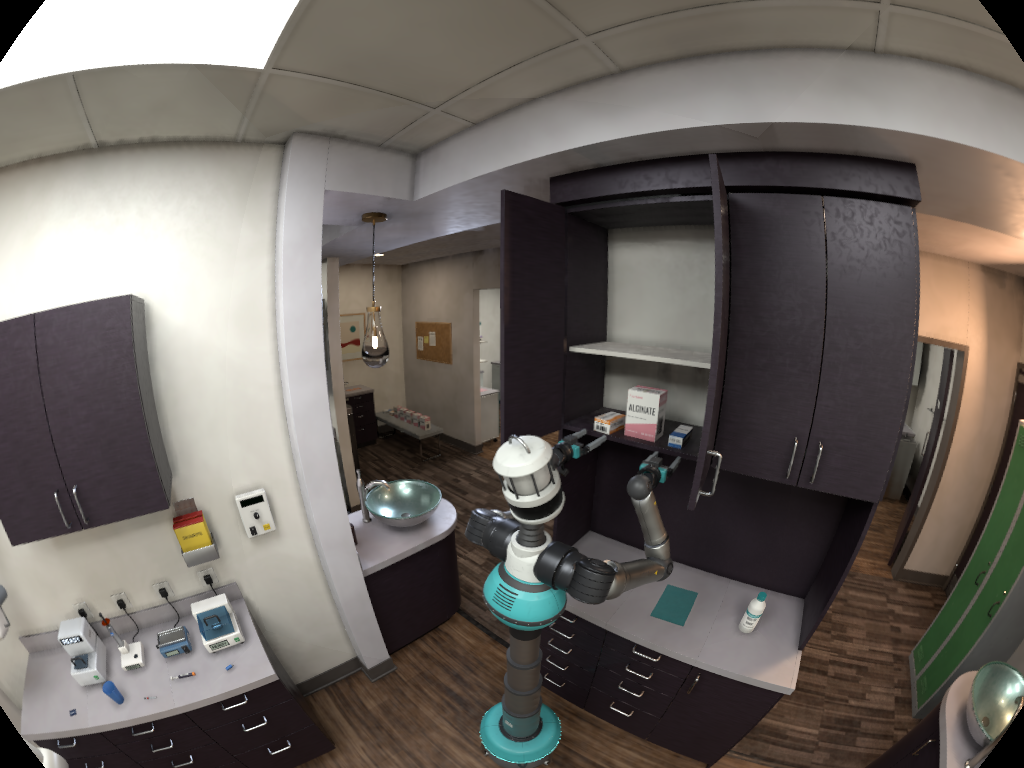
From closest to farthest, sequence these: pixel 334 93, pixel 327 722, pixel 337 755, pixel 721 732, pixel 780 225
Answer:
1. pixel 780 225
2. pixel 334 93
3. pixel 721 732
4. pixel 337 755
5. pixel 327 722

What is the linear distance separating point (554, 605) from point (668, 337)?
1078 mm

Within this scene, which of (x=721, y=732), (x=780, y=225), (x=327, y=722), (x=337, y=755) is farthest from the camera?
(x=327, y=722)

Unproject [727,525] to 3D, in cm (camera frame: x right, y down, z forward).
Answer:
(93.3, 61.2, 130.5)

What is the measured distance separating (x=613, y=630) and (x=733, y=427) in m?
0.891

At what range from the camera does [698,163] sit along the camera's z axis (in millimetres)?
834

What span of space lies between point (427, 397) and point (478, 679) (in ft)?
14.700

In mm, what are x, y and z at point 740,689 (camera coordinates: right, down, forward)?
(842, 1126, 812)

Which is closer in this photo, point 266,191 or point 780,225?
point 780,225

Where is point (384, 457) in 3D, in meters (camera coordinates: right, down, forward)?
(-1.823, 1.051, 4.925)

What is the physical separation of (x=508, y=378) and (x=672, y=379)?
0.710 metres

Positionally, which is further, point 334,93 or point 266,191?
point 266,191

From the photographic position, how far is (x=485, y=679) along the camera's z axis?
5.512ft

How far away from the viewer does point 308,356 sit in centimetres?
123.0

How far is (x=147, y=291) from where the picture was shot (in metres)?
0.791

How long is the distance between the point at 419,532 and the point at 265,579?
2.996 ft

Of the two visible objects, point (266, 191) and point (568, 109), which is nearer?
point (568, 109)

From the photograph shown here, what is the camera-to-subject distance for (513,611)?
2.612 feet

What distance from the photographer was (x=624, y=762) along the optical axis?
1057 millimetres

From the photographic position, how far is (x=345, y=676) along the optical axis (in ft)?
5.077

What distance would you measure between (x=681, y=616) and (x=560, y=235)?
154.0 cm

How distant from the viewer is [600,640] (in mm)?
1232

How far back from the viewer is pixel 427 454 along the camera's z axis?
5.092 m
